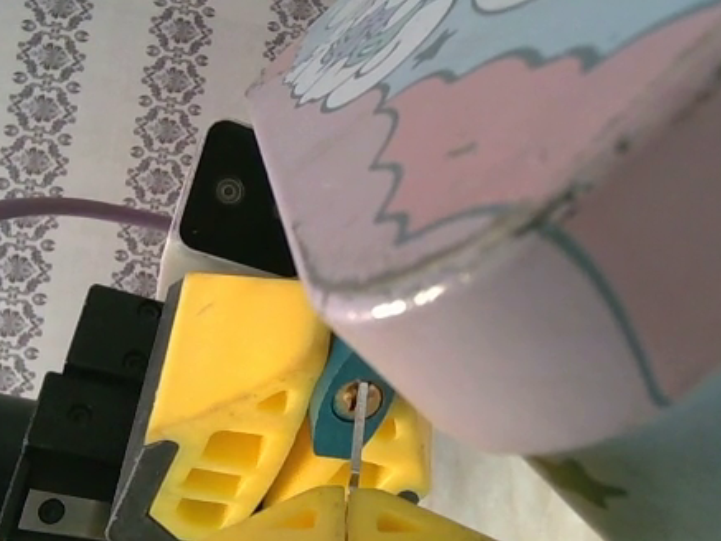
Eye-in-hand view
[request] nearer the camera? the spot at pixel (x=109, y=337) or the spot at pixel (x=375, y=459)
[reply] spot at pixel (x=375, y=459)
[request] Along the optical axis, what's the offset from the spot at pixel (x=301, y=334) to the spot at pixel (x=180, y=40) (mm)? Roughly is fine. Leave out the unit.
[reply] 643
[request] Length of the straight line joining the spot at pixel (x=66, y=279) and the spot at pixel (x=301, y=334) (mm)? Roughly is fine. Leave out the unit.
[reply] 676
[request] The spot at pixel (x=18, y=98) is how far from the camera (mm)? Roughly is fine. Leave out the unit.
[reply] 703
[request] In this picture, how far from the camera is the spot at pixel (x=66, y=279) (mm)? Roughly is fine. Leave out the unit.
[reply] 707
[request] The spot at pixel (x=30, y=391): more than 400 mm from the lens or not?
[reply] yes
